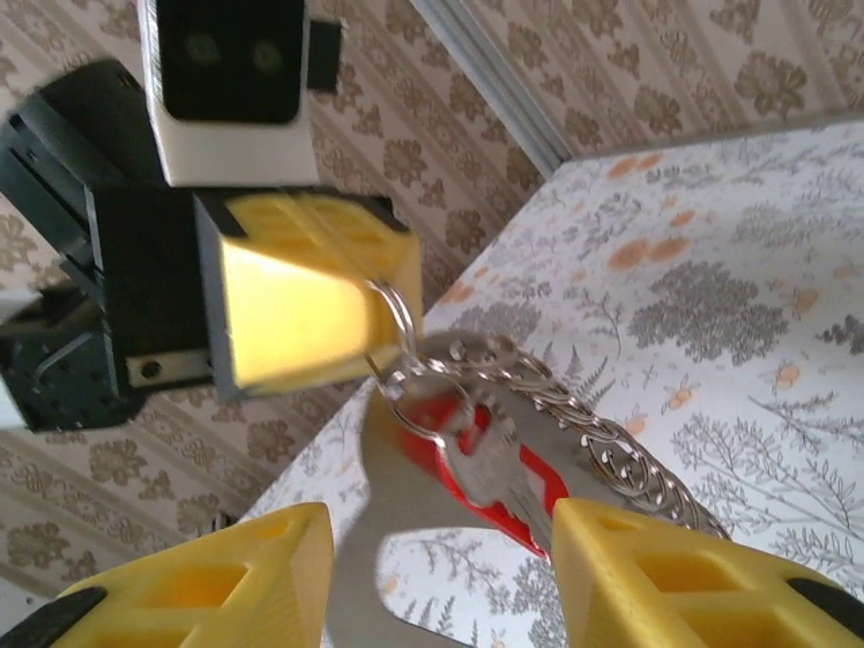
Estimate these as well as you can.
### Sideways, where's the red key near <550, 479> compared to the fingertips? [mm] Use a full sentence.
Relative to the jaws, the side-to-side position of the red key near <550, 479> is 24 mm to the right.

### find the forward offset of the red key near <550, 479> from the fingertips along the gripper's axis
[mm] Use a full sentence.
The gripper's remaining advance to be level with the red key near <550, 479> is 20 mm.

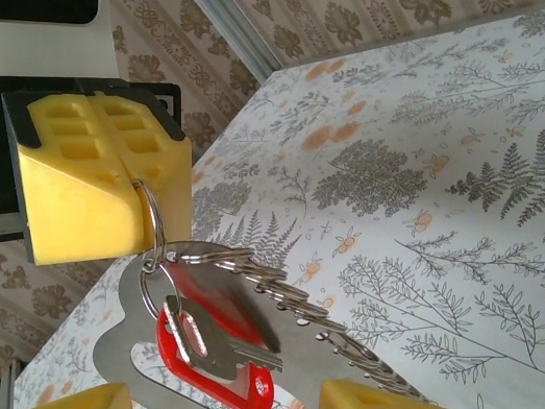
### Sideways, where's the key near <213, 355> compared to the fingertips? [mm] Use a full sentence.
Relative to the jaws, the side-to-side position of the key near <213, 355> is 3 mm to the left.

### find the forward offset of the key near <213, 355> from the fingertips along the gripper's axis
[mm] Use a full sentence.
The gripper's remaining advance to be level with the key near <213, 355> is 24 mm.

